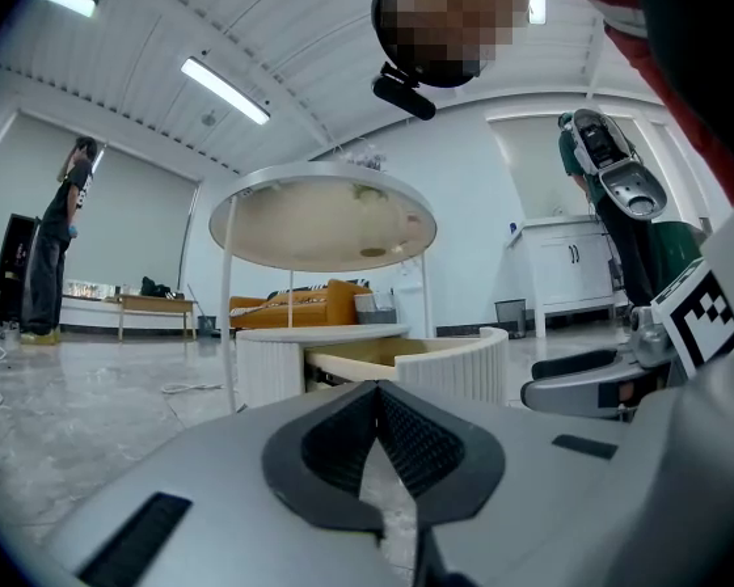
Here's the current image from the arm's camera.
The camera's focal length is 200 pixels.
| the round white tabletop or the surface at [319, 277] farther away | The surface at [319, 277]. |
